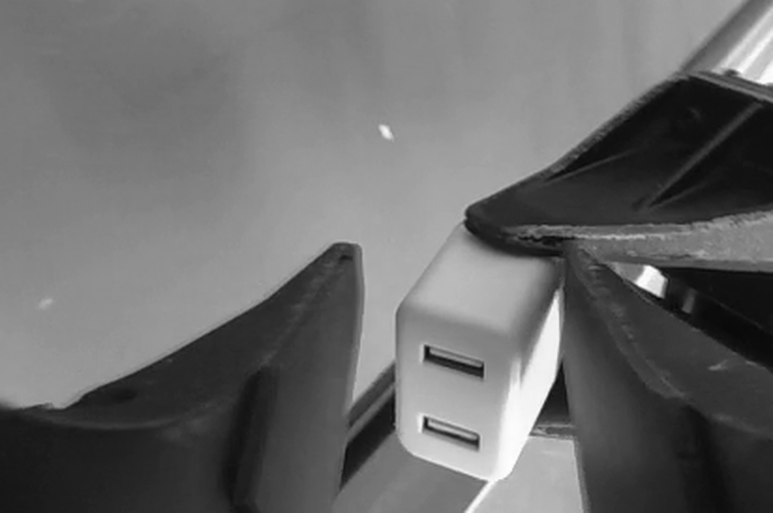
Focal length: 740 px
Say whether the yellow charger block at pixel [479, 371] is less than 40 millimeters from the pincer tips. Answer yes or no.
yes

